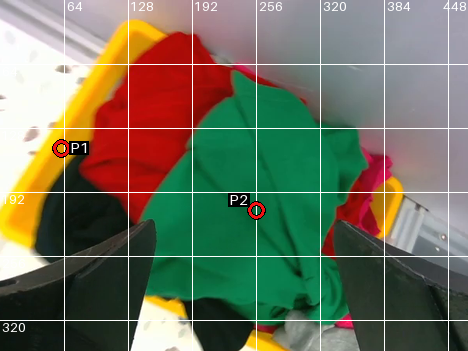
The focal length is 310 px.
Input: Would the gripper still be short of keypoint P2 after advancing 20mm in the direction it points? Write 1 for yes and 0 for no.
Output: 1
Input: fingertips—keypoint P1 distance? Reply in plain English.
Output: That's about 227mm.
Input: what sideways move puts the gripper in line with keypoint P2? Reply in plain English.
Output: From here, 8mm to the right.
